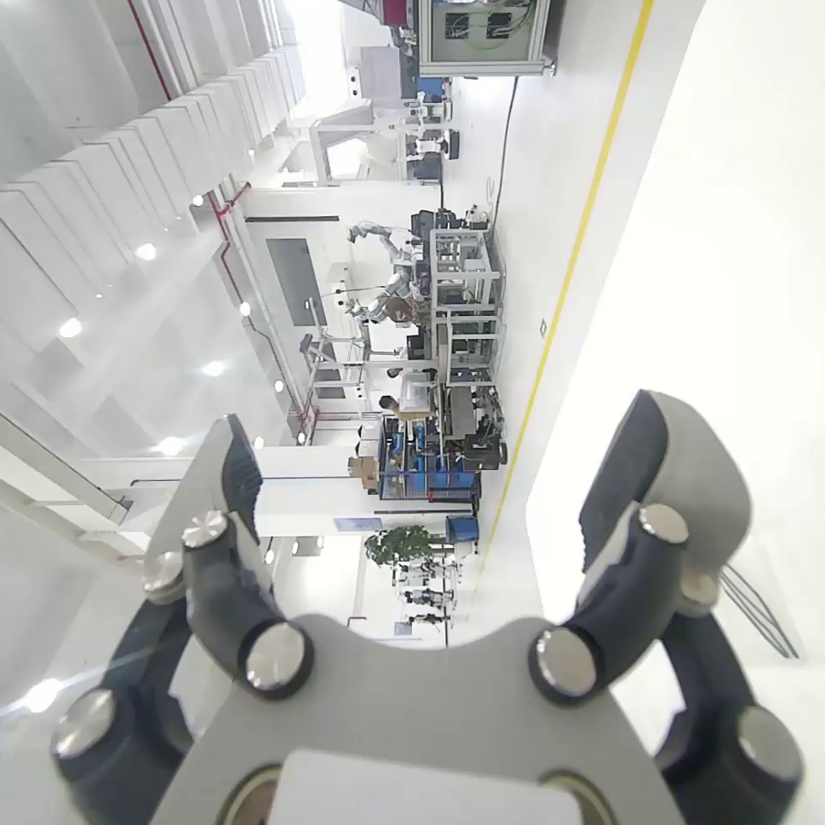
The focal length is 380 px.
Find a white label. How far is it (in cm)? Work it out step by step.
Location: (340, 810)
Endpoints: (272, 809), (579, 809)
Apparent size = 579 − 272 = 307 px
Actual size ≈ 3.6 cm
Distance = focal length × actual size / apparent size = 380 × 3.6 / 307 = 4.5 cm
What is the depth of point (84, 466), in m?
4.083
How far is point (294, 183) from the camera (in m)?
6.863
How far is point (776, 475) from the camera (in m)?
0.279
